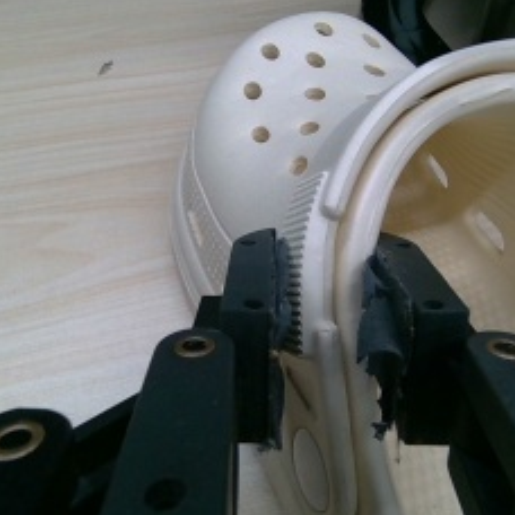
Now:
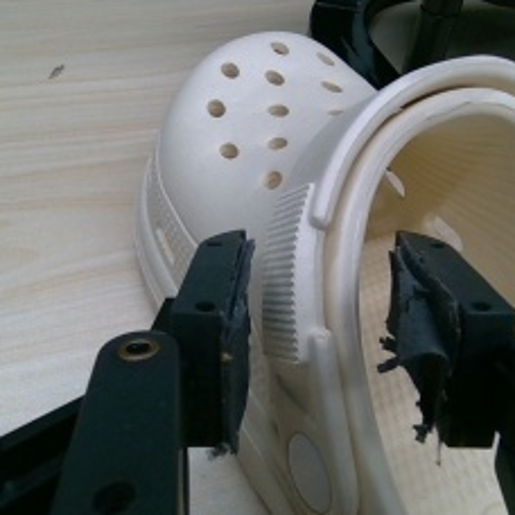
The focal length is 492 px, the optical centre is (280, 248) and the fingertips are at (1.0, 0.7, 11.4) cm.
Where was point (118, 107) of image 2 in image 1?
[166, 102]
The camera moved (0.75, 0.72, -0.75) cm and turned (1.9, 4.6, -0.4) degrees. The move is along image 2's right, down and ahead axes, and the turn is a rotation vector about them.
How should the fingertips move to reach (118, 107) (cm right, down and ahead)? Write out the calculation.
In image 1: (166, 102)
Lens distortion: small
Corrected for the turn = (166, 102) rotated by (-1.9, -4.6, 0.4) degrees = (126, 116)
Shift in y = 116 − 107 = 9 px, too small to triangulate
Estimated depth ≈ 27.4 cm
Right of the camera = (x − centre x) × depth ÷ focal length = (118 − 280) × 27.4 ÷ 492 = -9.0 cm
Down from the camera = (y − centre y) × depth ÷ focal length = (107 − 248) × 27.4 ÷ 492 = -7.9 cm
From the fingertips = (right, down, depth) − fingertips = (-9.0, -7.9, 27.4) − (1.0, 0.7, 11.4) = (-10.0, -8.6, 16.0) cm
Between the fingers? no
